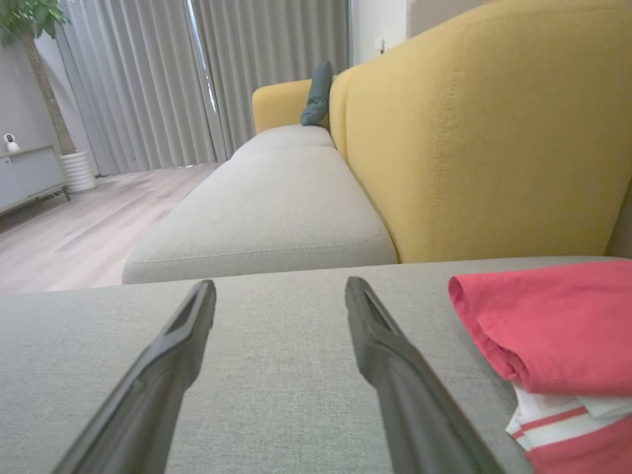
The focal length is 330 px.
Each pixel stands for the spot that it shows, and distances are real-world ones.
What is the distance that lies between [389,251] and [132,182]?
3255 mm

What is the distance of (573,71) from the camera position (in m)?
0.45

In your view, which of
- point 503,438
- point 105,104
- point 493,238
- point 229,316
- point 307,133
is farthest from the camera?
point 105,104

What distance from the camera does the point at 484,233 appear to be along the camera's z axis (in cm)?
53.1

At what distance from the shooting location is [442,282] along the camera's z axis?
38.0 cm

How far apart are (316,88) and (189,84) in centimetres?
181.2

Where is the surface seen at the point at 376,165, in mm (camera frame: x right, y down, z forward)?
(149, -176, 848)

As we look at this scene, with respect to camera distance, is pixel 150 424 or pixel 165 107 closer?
pixel 150 424

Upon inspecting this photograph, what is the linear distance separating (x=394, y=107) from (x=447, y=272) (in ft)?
1.28

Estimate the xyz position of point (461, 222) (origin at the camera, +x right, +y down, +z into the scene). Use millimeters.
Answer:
(221, -21, 529)

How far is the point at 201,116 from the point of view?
3.54 meters

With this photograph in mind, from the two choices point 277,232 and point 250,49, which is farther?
point 250,49

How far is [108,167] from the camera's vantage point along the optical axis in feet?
12.12

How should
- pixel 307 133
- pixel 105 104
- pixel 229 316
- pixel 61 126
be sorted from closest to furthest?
pixel 229 316
pixel 307 133
pixel 61 126
pixel 105 104

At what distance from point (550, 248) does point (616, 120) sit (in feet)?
0.62

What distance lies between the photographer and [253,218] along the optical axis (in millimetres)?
682

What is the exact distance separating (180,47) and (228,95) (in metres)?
0.65

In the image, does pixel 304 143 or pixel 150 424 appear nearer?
pixel 150 424

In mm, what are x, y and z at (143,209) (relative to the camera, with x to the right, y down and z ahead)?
(-1202, -196, 2166)

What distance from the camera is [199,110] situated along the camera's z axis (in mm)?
3513

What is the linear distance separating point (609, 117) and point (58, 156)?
3511mm

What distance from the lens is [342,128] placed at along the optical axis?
1.64 metres

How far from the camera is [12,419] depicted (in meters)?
0.22
